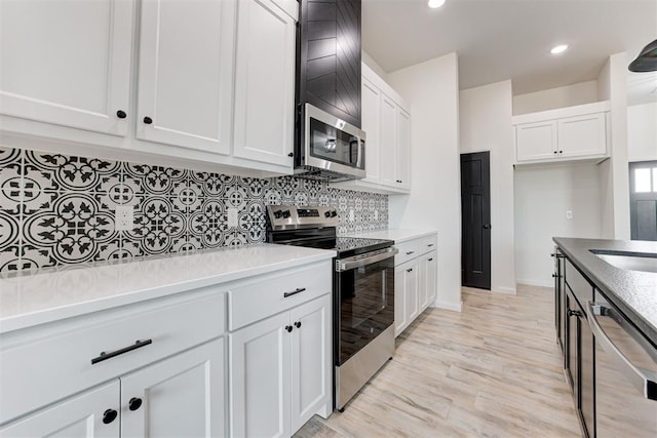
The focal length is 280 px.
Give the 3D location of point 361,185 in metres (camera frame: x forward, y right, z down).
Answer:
(2.58, 0.31, -0.32)

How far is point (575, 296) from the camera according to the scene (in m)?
1.45

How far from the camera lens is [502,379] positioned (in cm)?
188

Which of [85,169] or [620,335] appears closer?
[620,335]

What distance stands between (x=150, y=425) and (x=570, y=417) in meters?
2.04

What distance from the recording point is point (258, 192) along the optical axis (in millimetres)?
1866

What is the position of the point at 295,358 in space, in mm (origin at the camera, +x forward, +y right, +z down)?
(1275, -155, 647)

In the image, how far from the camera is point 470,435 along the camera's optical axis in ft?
4.61

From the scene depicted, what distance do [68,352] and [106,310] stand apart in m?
0.11

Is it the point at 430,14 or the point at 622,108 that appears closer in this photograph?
the point at 430,14

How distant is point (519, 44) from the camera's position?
306cm

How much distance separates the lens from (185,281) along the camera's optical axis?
0.87 meters

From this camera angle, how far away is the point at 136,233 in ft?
4.23

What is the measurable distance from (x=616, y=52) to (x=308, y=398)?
4.83 m

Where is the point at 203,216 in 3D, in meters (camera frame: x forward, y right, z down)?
(1.56, -0.71, -0.01)

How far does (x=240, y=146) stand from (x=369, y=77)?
5.65 feet

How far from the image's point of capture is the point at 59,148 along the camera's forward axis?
1001 mm

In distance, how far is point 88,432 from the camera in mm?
695

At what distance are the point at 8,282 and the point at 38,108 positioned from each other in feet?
1.76

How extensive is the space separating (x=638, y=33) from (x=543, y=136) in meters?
1.24

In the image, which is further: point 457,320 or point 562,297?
point 457,320

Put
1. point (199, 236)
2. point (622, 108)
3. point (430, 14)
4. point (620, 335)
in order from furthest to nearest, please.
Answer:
1. point (622, 108)
2. point (430, 14)
3. point (199, 236)
4. point (620, 335)

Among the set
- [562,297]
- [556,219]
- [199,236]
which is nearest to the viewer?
[199,236]
